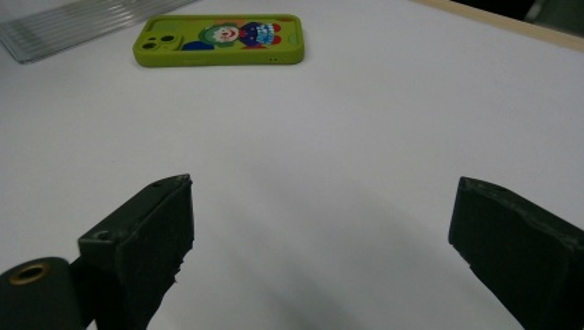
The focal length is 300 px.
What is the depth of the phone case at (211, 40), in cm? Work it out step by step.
Actual size ≈ 14.8 cm
Opposite edges: (136, 41), (302, 39)
Size in pixels = √((302 - 136)² + (41 - 39)²) = 166 px
Depth = focal length × actual size / size in pixels = 300 × 14.8 / 166 = 26.7 cm
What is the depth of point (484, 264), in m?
0.082
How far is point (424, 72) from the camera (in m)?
0.261
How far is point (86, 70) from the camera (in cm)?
25.9
